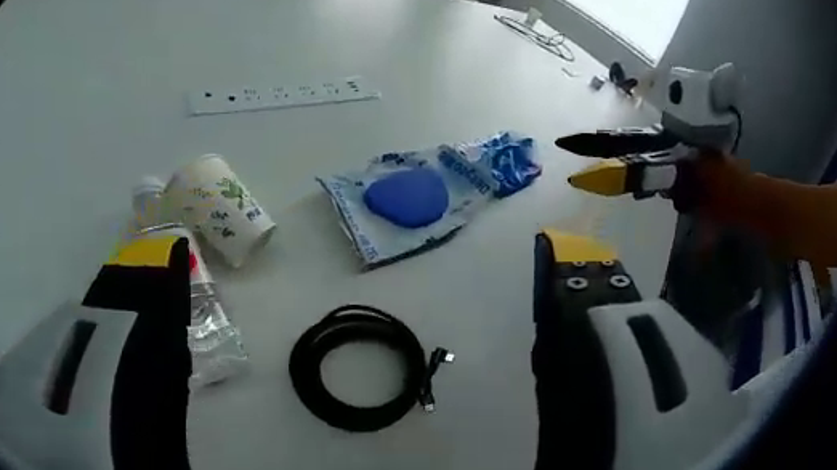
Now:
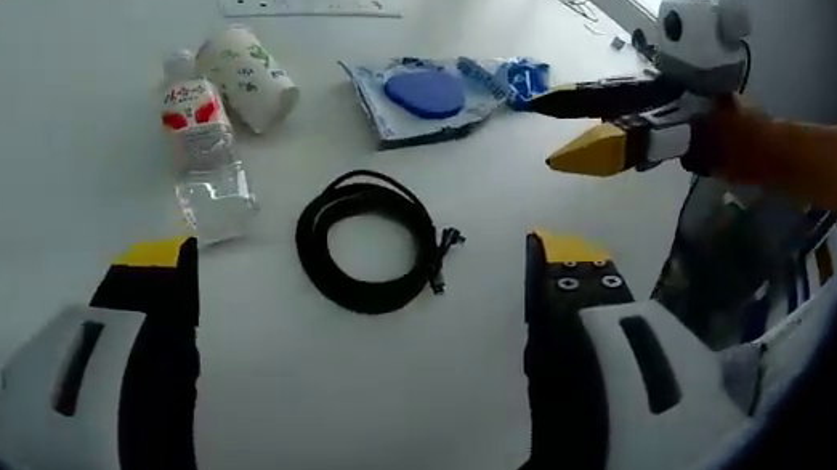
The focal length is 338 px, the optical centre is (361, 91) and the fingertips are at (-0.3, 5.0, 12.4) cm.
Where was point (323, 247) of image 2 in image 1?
[316, 376]
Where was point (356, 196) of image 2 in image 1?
[346, 326]
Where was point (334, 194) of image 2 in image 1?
[323, 327]
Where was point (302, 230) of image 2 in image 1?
[294, 360]
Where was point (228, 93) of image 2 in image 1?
[203, 232]
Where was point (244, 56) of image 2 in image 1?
[216, 196]
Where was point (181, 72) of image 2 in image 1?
[152, 213]
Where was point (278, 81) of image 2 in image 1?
[255, 222]
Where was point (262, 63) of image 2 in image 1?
[236, 203]
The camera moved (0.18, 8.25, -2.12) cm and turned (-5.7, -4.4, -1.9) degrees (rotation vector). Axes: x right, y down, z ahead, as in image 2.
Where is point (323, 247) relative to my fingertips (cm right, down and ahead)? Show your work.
Same point in image 1: (316, 376)
Lens distortion: too large to triangulate
Estimated depth ≈ 22.1 cm
Right of the camera ≈ -2.7 cm
Down from the camera ≈ 11.1 cm
Offset = (right, down, depth) − fingertips = (-2.7, 11.1, 22.1) − (-0.3, 5.0, 12.4) = (-2.4, 6.1, 9.7) cm
Is that point where the fingertips would close? no
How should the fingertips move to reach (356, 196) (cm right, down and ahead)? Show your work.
Same point in image 1: (346, 326)
Lens distortion: too large to triangulate
Estimated depth ≈ 26.0 cm
Right of the camera ≈ -0.4 cm
Down from the camera ≈ 8.3 cm
Offset = (right, down, depth) − fingertips = (-0.4, 8.3, 26.0) − (-0.3, 5.0, 12.4) = (-0.1, 3.3, 13.6) cm
Is that point where the fingertips would close? no
